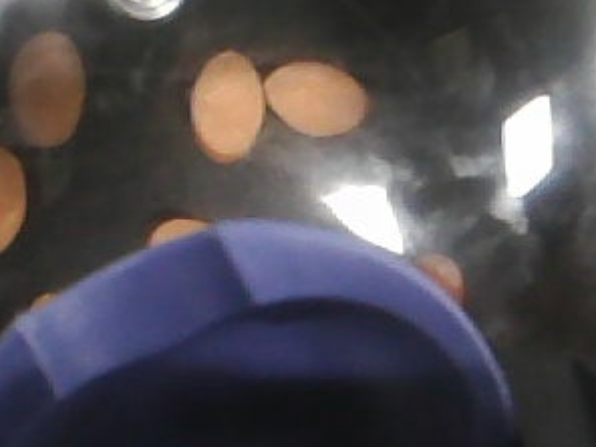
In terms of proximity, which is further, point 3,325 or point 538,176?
point 3,325

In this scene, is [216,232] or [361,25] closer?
[216,232]

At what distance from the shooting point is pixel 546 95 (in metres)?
0.19

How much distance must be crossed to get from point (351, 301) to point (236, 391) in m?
0.01

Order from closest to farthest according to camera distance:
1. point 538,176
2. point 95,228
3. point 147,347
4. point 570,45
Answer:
point 147,347
point 570,45
point 538,176
point 95,228

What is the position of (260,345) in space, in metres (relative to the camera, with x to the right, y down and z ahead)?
(-0.003, 0.011, 0.087)

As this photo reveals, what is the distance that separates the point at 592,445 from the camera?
0.317 ft

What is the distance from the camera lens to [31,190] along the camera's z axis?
22.4cm

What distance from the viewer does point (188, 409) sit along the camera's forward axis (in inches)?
3.50

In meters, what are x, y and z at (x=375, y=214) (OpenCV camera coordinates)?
(0.018, -0.002, 0.238)

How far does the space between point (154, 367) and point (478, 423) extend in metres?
0.03

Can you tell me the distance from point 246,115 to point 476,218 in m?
0.06

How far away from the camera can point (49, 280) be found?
229mm

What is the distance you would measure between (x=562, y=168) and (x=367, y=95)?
2.15 inches

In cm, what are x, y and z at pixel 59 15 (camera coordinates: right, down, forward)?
(-5.2, -4.6, 21.2)

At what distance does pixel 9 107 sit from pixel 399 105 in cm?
9.0

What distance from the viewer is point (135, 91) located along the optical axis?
0.729 feet

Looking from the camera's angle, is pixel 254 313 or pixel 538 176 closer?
pixel 254 313

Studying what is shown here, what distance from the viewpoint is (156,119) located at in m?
0.23

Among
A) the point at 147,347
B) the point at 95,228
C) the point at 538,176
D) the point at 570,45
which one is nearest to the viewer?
the point at 147,347

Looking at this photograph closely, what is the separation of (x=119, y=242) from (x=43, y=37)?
0.05m

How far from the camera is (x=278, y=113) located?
0.23m

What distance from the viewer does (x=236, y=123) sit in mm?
228
